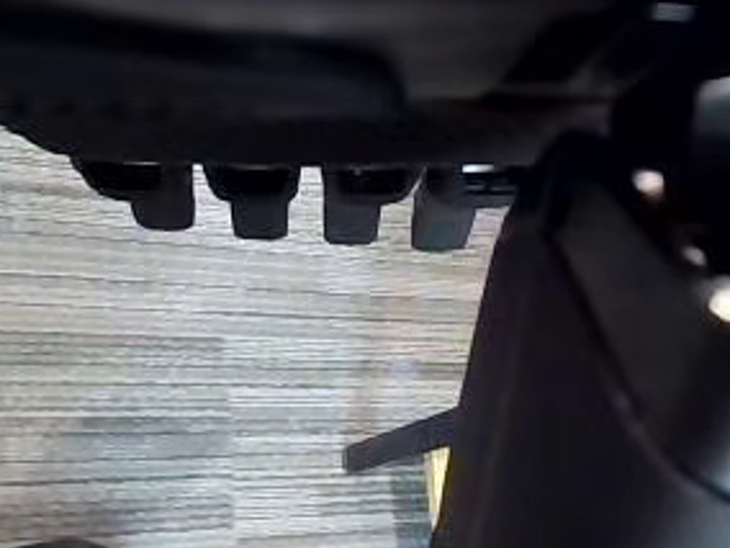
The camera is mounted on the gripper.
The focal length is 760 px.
Prompt: Which of the spot at pixel [430, 307] and the spot at pixel [152, 438] is at the greater distance from the camera?
Response: The spot at pixel [430, 307].

Prompt: Which of the spot at pixel [165, 348] and the spot at pixel [427, 235] is at the greater distance from the camera?
Response: The spot at pixel [165, 348].

Prompt: How far does the camera sit from the spot at pixel [16, 268]?
Response: 21.2 in.

Prompt: Could you tell me how far apart the spot at pixel [430, 307] and the spot at pixel [65, 443] really are?
Response: 12.6 in.

Prompt: What depth would a depth sensor at the camera report for the spot at pixel [191, 510]?
Response: 21.6 in.

Prompt: What's the camera depth reading for the spot at pixel [65, 443]?
Response: 20.7 in.

